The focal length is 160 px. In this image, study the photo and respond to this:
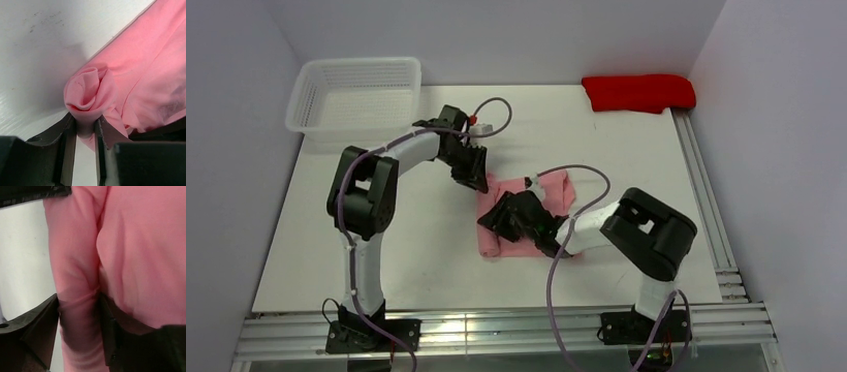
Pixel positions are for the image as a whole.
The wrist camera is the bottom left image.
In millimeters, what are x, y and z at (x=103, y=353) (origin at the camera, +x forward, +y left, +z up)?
(143, -9, -66)

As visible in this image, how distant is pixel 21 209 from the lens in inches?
9.42

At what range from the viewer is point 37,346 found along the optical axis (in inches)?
3.30

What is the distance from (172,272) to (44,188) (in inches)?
3.80

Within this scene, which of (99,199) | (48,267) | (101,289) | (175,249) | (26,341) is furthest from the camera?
(48,267)

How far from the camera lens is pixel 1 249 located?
378 millimetres

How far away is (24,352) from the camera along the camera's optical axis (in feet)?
0.220

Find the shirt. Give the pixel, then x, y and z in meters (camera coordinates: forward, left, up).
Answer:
(147,254), at (0.100, -0.033, 0.015)

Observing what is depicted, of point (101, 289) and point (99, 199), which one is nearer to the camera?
point (99, 199)

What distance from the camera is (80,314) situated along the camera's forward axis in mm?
128

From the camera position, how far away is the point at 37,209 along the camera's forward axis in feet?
0.664

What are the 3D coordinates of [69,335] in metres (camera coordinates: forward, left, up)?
(0.135, 0.020, -0.048)

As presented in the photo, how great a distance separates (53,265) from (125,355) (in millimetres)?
87

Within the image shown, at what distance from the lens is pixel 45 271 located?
0.228 m

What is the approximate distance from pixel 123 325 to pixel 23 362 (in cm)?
4.8

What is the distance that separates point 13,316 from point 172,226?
468mm

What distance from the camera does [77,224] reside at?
0.114 m
